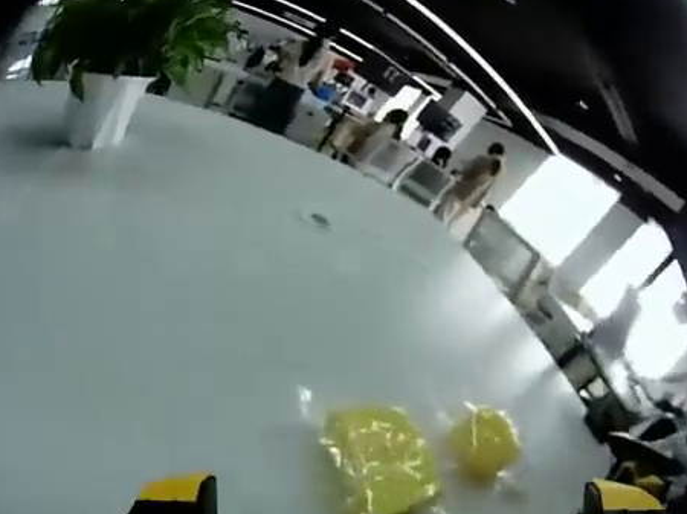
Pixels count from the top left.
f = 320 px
Does the spot at pixel <605, 250> lie beyond 5.8 metres of the camera? Return a boolean.
False
Does the spot at pixel <158, 356> lie beyond 0.32 metres of the camera? Return a boolean.
False
Does the spot at pixel <567, 174> lie beyond 2.8 metres of the camera? Return a boolean.
True
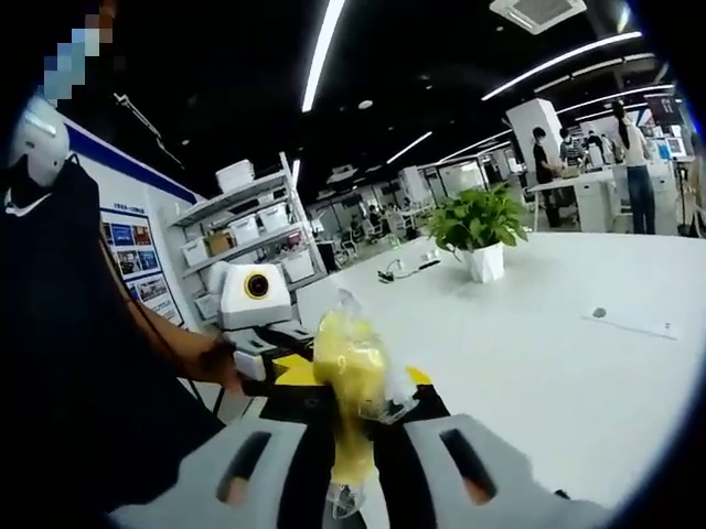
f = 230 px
Does the spot at pixel <553, 252> lie beyond 0.32 metres of the camera? Return a boolean.
True
Does the potted plant at <477, 226> lie beyond 1 metre of the camera? Return a boolean.
False
Does the spot at pixel <325, 247> lie beyond 5 metres of the camera? Return a boolean.
False
